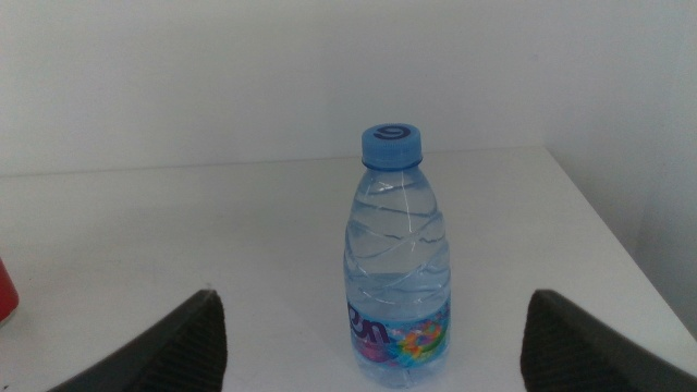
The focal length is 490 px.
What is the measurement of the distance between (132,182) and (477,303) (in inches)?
17.88

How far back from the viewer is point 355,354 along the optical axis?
0.34m

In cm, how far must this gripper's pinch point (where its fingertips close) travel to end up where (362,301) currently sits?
16.9

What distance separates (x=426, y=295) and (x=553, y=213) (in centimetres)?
27.4

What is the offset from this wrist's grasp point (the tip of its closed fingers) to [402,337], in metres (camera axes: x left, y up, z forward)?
(-0.024, -0.050, 0.166)

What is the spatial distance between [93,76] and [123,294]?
32.5 cm

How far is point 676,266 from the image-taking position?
585mm

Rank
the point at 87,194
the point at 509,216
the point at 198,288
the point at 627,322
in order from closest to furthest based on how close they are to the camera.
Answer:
the point at 627,322 < the point at 198,288 < the point at 509,216 < the point at 87,194

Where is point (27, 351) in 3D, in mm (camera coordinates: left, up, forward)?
(236, -115, 363)

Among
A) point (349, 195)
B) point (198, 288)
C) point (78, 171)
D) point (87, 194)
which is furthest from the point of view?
point (78, 171)

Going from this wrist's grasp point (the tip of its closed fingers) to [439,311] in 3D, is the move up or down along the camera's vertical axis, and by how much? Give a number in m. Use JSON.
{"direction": "down", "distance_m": 0.036}

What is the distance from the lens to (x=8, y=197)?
60.7 cm

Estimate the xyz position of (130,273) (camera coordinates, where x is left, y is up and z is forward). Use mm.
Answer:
(195, -70, 443)

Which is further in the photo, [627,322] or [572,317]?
[627,322]

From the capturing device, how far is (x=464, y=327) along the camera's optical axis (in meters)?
0.36

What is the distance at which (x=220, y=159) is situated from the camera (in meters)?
0.66

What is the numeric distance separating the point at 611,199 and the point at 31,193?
0.75 metres

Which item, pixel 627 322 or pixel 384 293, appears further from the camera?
pixel 627 322

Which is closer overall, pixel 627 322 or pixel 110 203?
pixel 627 322

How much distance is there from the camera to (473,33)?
568 mm

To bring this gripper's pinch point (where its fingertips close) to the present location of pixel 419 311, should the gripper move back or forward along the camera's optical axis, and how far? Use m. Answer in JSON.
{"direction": "forward", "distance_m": 0.161}

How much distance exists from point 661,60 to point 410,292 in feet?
1.61

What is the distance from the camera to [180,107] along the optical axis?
62.6 centimetres

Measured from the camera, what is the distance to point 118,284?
430 millimetres

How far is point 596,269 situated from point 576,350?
36.2cm

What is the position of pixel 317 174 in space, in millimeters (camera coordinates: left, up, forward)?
(39, 25, 609)

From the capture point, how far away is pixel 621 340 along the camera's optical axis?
90mm
